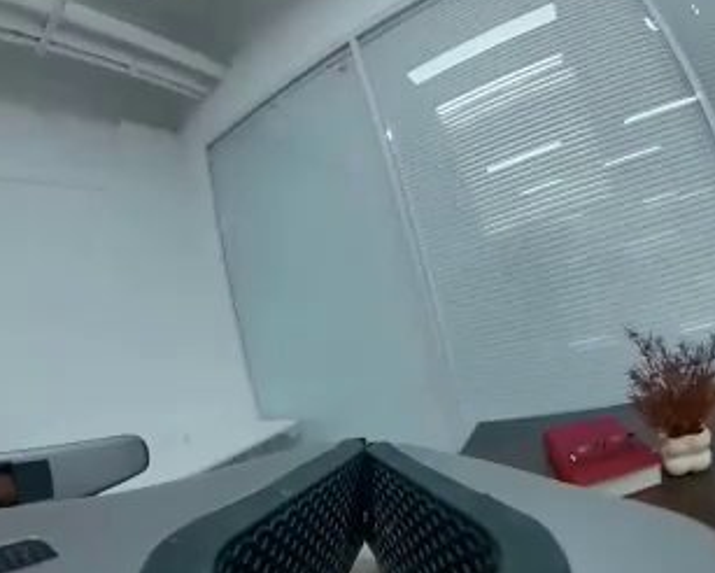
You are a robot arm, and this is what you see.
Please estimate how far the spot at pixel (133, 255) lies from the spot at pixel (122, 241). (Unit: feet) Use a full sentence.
From the spot at pixel (133, 255) to the spot at pixel (122, 241) it is 0.3 ft.
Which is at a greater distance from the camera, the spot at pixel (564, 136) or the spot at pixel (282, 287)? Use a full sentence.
In terms of distance to the camera, between the spot at pixel (564, 136) and the spot at pixel (282, 287) the larger belongs to the spot at pixel (282, 287).
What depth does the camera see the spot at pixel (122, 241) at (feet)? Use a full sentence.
The distance from the camera to the spot at pixel (122, 241) is 5.2 ft.
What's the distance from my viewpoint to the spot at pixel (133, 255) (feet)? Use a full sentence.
The estimated depth of the spot at pixel (133, 255) from the camera is 5.3 ft.
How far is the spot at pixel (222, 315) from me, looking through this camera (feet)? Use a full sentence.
The estimated depth of the spot at pixel (222, 315) from the camera is 6.2 ft.
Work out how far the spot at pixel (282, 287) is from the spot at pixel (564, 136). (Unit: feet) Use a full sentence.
The distance of the spot at pixel (282, 287) from the spot at pixel (564, 136) is about 4.5 ft.
